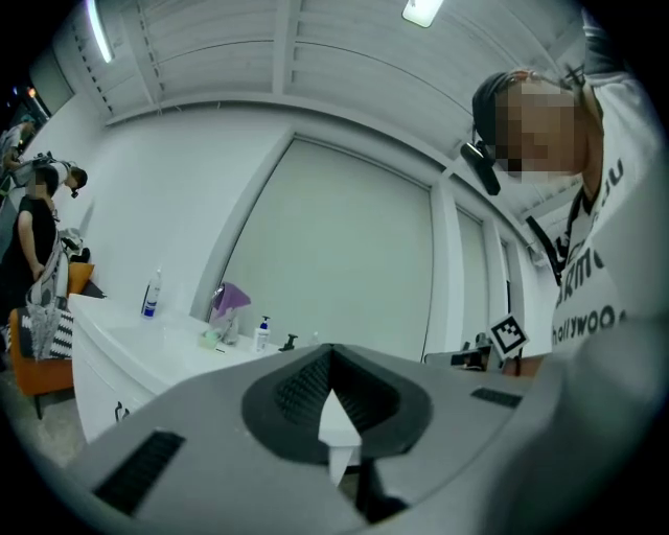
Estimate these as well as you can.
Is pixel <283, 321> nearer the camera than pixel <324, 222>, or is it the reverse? Pixel <283, 321>.
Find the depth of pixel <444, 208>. About 1.277 m.
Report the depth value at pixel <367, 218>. About 1.213 m.
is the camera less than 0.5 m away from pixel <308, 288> No.
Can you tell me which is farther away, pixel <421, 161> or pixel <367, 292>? Pixel <421, 161>.
